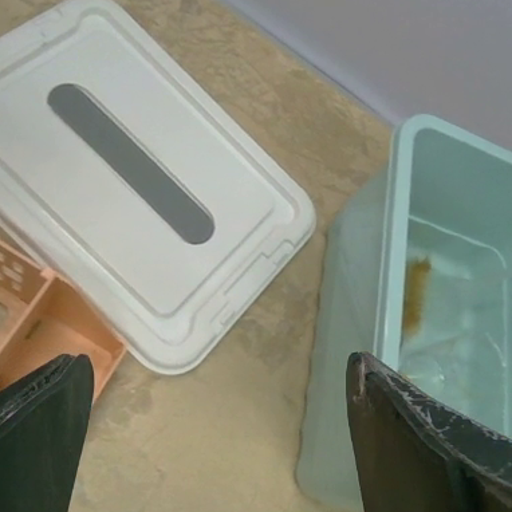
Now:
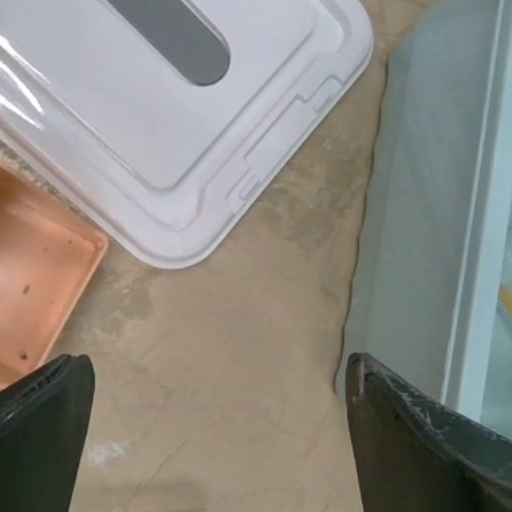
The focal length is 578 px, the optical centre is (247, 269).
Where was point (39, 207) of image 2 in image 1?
[75, 324]
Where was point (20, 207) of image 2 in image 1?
[61, 324]
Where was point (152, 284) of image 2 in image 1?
[153, 387]
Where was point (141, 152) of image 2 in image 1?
[150, 288]
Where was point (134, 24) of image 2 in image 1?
[149, 203]
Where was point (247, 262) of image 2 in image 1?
[225, 373]
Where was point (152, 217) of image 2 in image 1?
[156, 335]
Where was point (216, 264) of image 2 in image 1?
[202, 374]
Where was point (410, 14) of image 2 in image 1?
[342, 200]
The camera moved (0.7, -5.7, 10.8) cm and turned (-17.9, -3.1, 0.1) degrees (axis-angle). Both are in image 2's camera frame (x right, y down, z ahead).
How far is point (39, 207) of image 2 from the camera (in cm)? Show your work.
In image 1: (75, 324)
Lens distortion: small
Corrected for the turn = (75, 324) rotated by (17.9, 3.1, -0.1) degrees = (106, 142)
Parallax in x = 106 − 39 = 67 px
Pixels from centre = 106 − 247 = -141 px
Depth = (focal length × move right − pixels from centre × move ahead) ÷ parallax = (578 × 0.7 − (-141) × 10.8) ÷ 67 = (404.6 − (-1522.8)) ÷ 67 = 1927.4 ÷ 67 = 28.8 cm
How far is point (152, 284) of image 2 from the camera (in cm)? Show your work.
In image 1: (153, 387)
Lens distortion: small
Corrected for the turn = (153, 387) rotated by (17.9, 3.1, -0.1) degrees = (186, 204)
Parallax in y = 204 − 284 = -80 px
Pixels from centre = 204 − 269 = -65 px
Depth = (focal length × move down − pixels from centre × move ahead) ÷ parallax = (578 × (-5.7) − (-65) × 10.8) ÷ (-80) = (-3294.6 − (-702)) ÷ (-80) = -2592.6 ÷ (-80) = 32.4 cm
